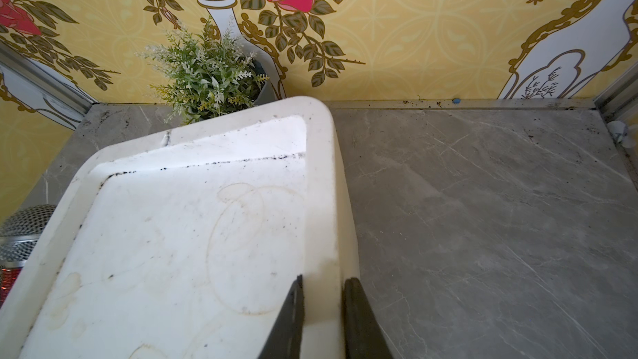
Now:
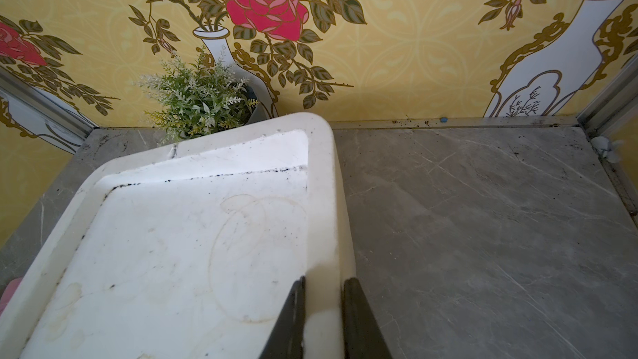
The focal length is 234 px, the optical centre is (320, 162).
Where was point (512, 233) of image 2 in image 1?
[523, 215]
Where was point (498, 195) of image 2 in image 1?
[510, 178]
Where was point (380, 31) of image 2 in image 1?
[398, 3]
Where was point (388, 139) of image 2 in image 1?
[400, 119]
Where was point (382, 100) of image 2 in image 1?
[394, 78]
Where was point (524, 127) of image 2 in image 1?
[540, 110]
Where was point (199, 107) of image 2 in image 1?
[208, 81]
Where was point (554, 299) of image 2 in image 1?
[563, 281]
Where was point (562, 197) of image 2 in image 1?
[575, 181]
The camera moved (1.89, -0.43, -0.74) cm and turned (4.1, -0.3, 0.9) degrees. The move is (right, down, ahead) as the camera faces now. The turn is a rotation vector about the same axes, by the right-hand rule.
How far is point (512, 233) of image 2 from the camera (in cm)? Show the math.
Match in image 1: (523, 215)
Lens distortion: small
Corrected for the turn = (523, 215) rotated by (-4.1, 0.3, -0.9) degrees = (530, 230)
Parallax in x = 530 - 512 = 18 px
Pixels from centre = 530 - 320 = 210 px
Depth = (focal length * move right - pixels from centre * move ahead) / parallax = (234 * 1.89 - 210 * (-0.74)) / 18 = (442.26 - (-155.4)) / 18 = 597.66 / 18 = 33.2 cm
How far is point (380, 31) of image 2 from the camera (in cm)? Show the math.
Match in image 1: (398, 3)
Lens distortion: small, but non-square pixels can throw off triangulation
Depth by eye ≈ 36.0 cm
